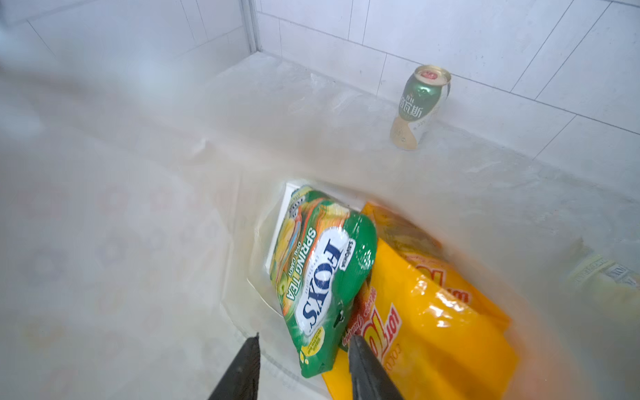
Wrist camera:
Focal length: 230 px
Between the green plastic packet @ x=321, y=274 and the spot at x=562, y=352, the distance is 29.9 cm.
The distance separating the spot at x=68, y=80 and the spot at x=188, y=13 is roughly 28.6 cm.
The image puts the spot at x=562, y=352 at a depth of 27.0 cm.
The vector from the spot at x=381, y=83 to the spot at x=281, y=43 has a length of 30.9 cm.
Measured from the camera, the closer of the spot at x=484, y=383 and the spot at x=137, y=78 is the spot at x=484, y=383.
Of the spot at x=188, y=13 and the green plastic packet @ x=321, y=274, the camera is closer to the green plastic packet @ x=321, y=274.
